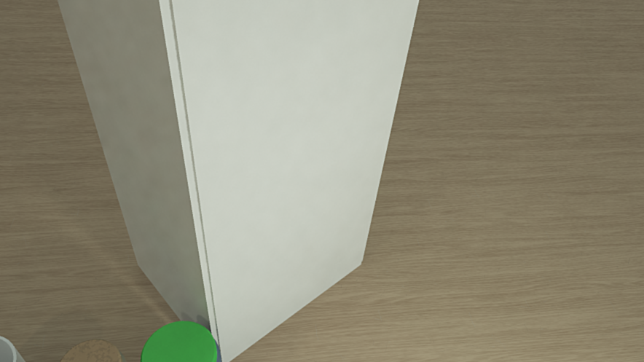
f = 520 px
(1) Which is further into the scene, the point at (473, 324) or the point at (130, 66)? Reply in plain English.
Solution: Probably the point at (473, 324).
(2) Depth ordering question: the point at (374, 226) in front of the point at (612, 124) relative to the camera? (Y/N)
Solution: Y
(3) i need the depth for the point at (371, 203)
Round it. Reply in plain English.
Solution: About 71 cm from the camera.
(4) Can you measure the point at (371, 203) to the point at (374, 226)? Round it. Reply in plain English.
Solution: I get 17 cm.
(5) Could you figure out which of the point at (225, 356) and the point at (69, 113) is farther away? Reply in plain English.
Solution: The point at (69, 113) is further away.
